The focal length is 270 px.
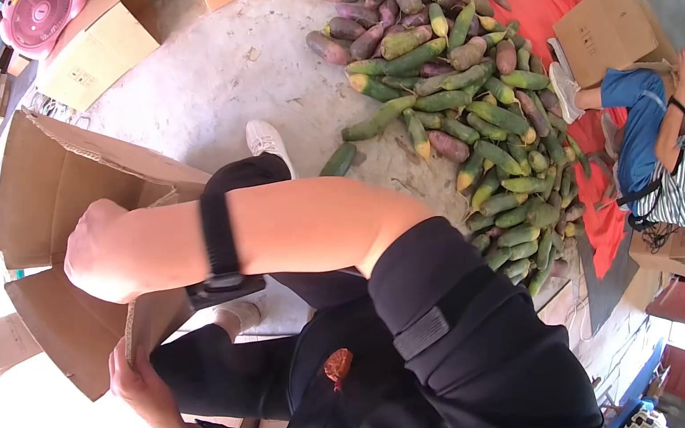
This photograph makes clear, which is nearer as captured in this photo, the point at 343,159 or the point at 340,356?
the point at 340,356

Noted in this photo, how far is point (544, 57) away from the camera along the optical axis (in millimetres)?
781

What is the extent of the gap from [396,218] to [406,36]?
2.339ft

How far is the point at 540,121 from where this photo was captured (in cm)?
66.0

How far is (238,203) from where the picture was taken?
163 millimetres

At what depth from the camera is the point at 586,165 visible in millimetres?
796

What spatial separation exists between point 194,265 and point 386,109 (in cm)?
67.6

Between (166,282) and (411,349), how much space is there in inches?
6.05

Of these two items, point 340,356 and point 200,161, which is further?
point 200,161

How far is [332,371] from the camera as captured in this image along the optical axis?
0.824 ft

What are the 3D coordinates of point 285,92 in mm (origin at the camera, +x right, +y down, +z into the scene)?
(-173, -361, 753)

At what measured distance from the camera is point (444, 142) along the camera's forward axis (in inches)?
29.00

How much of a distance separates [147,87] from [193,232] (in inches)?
39.02

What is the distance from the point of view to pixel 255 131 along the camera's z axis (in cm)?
70.4

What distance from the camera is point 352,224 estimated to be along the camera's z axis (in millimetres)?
174

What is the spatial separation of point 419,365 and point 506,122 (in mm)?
738

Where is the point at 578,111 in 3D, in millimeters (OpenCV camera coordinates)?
(902, -370, 698)

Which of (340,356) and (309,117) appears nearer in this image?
(340,356)

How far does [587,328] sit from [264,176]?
5.065 feet

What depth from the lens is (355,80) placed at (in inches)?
28.74

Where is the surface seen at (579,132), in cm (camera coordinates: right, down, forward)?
(107.4, -34.4, 84.8)
